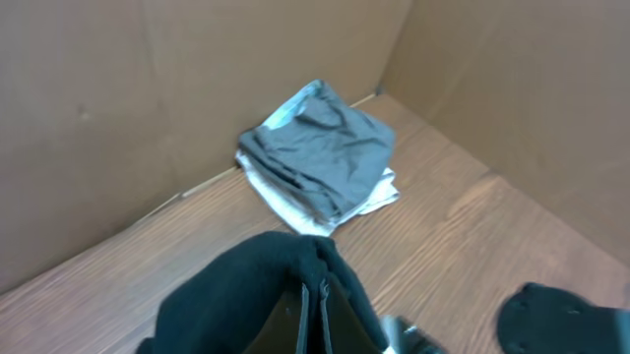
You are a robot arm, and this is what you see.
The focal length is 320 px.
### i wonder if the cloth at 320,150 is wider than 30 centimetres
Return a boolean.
false

